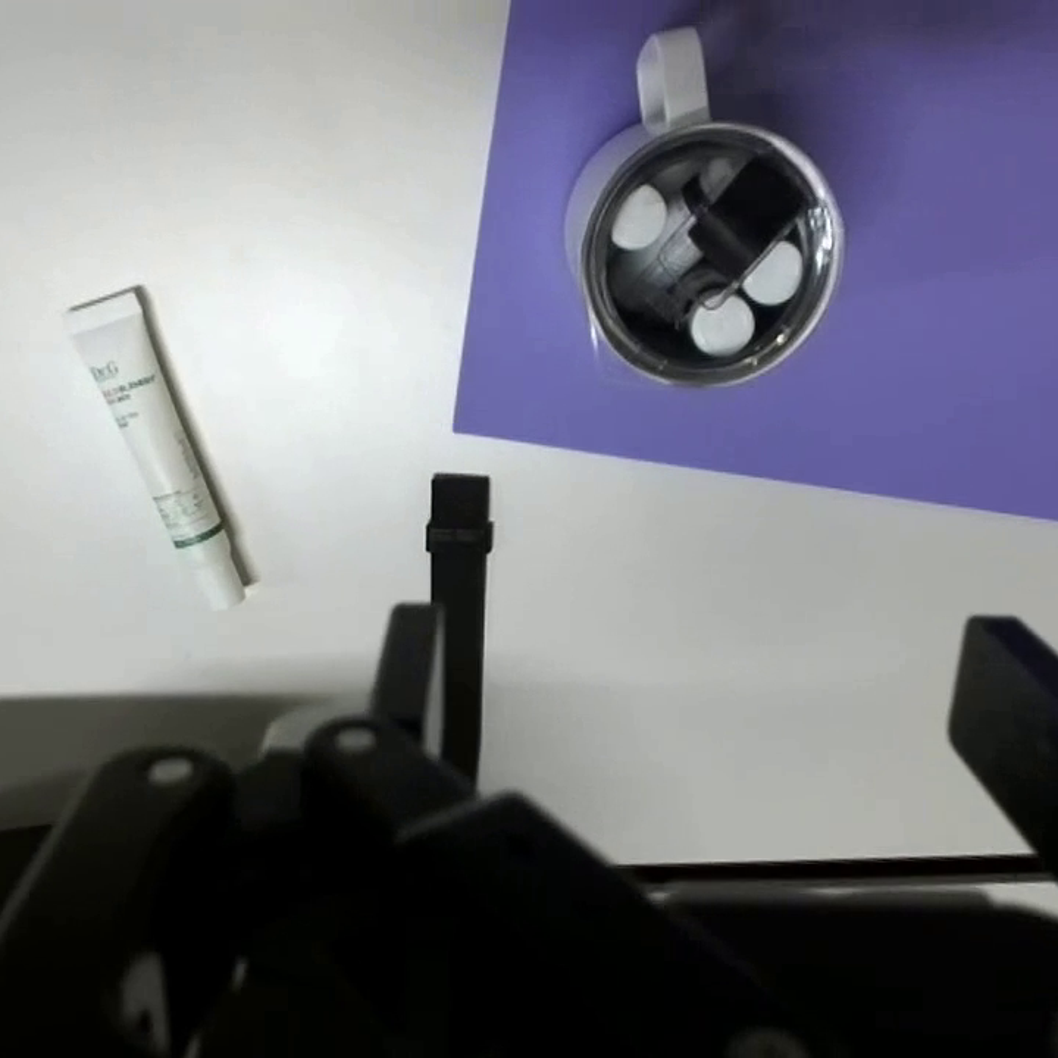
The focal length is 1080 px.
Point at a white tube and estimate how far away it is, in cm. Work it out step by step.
Position in the image: (155, 440)
Edges: (99, 301), (213, 608)
Size in the image = sqrt((213 - 99)^2 + (608 - 301)^2) = 327 px
Physical size ≈ 14.1 cm
Depth = focal length * physical size / size in the image = 1080 * 14.1 / 327 = 46.6 cm
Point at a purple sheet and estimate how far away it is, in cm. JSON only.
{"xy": [998, 324], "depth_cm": 46.2}
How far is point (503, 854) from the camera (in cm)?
9.2
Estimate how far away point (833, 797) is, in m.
0.559
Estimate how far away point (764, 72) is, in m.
0.422
